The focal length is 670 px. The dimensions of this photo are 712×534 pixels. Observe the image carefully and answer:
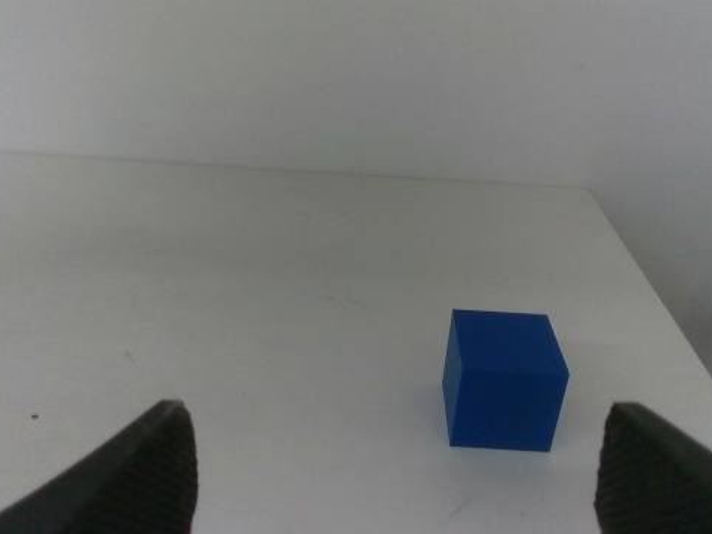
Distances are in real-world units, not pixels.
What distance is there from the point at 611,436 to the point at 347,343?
30.7 centimetres

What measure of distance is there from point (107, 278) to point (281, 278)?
117 millimetres

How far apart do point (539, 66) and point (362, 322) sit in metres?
0.32

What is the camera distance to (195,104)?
62.8 cm

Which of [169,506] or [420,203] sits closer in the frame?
[169,506]

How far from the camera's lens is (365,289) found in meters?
0.47

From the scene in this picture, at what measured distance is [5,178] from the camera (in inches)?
23.02

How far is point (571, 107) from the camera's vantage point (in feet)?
2.03

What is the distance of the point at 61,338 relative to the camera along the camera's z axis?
15.76 inches

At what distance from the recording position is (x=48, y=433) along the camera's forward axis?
0.34 metres

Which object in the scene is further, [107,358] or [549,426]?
[107,358]

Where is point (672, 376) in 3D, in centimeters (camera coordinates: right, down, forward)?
(19.2, 6.6, 40.5)

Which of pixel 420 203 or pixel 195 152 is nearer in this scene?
pixel 420 203

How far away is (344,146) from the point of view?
0.64m

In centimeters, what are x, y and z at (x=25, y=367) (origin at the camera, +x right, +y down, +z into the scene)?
(-18.2, 5.5, 37.6)

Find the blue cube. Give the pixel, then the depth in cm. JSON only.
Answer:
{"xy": [500, 377], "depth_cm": 31.5}

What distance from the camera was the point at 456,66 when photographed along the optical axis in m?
0.60

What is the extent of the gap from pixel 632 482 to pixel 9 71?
0.66 meters
